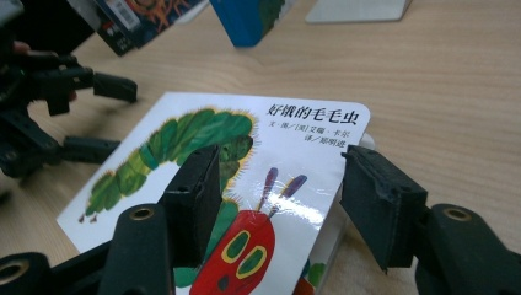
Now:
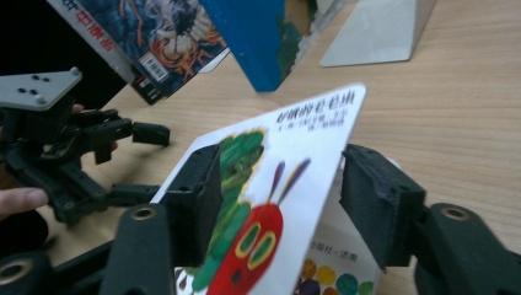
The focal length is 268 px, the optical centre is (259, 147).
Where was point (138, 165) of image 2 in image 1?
[101, 120]
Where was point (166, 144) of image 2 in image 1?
[133, 100]
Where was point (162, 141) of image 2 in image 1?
[129, 97]
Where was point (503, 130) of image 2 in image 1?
[488, 99]
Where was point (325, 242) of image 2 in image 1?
hidden
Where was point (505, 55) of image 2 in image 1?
[501, 20]
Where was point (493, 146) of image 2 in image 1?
[476, 115]
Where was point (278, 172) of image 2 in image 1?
moved
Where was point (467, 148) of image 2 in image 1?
[449, 115]
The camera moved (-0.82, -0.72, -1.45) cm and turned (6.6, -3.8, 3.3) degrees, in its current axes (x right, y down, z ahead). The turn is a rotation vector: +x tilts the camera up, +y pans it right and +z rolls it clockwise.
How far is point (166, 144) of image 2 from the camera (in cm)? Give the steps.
Match in image 1: (133, 100)
Lens distortion: small
Without the rotation = (133, 100) rotated by (-6.6, 3.8, -3.3) degrees = (154, 139)
Disparity in x = 154 − 166 = -12 px
Pixels from centre = 154 − 259 = -105 px
Depth = (focal length × move right − pixels from centre × move ahead) ÷ disparity = (268 × (-0.82) − (-105) × (-1.45)) ÷ (-12) = (-219.76 − 152.25) ÷ (-12) = -372.01 ÷ (-12) = 31.0 cm
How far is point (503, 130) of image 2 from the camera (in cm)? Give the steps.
Match in image 1: (488, 99)
Lens distortion: small
Without the rotation = (488, 99) rotated by (-6.6, 3.8, -3.3) degrees = (514, 114)
Disparity in y = 114 − 130 = -16 px
Pixels from centre = 114 − 147 = -33 px
Depth = (focal length × move down − pixels from centre × move ahead) ÷ disparity = (268 × (-0.72) − (-33) × (-1.45)) ÷ (-16) = (-192.96 − 47.85) ÷ (-16) = -240.81 ÷ (-16) = 15.1 cm
